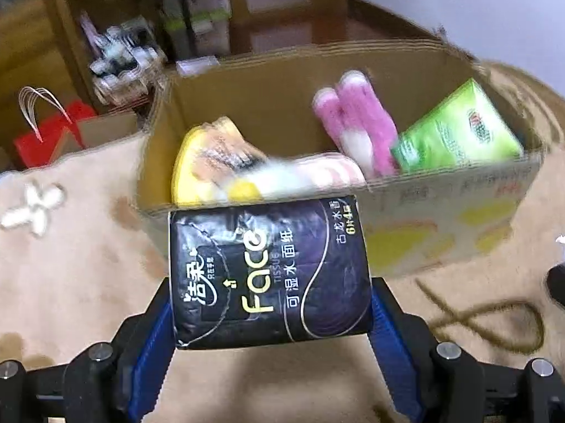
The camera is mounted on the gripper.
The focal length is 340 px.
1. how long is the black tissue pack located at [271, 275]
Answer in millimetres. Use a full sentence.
From one end to the other, the black tissue pack located at [271, 275] is roughly 60 millimetres.
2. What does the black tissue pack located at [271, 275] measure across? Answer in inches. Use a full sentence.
To fit around the black tissue pack located at [271, 275], the fingers should spread 1.6 inches.
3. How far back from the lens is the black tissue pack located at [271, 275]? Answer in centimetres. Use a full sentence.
The black tissue pack located at [271, 275] has a depth from the camera of 9.7 centimetres.
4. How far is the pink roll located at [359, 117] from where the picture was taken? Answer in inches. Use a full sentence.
The pink roll located at [359, 117] has a depth from the camera of 8.9 inches.
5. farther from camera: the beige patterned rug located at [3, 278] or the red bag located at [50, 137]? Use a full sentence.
Between the beige patterned rug located at [3, 278] and the red bag located at [50, 137], the more distant from the lens is the red bag.
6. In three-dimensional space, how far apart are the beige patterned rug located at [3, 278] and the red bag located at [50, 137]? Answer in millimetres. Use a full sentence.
The estimated distance from the red bag located at [50, 137] to the beige patterned rug located at [3, 278] is 585 millimetres.
